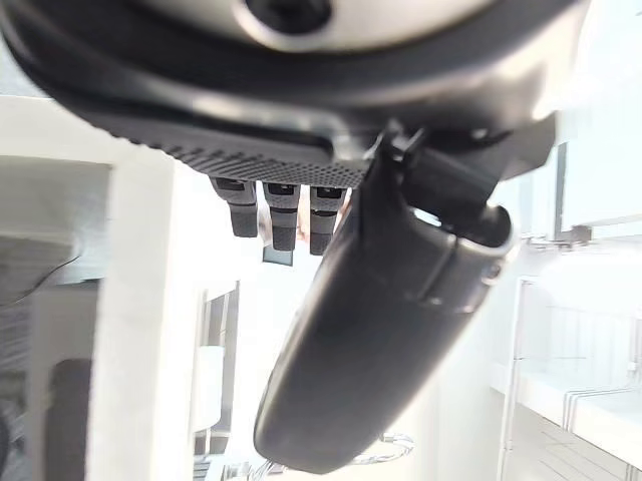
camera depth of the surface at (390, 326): 2.5 inches
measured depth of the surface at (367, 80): 1.7 inches
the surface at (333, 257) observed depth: 2.5 inches
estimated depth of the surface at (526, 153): 2.1 inches
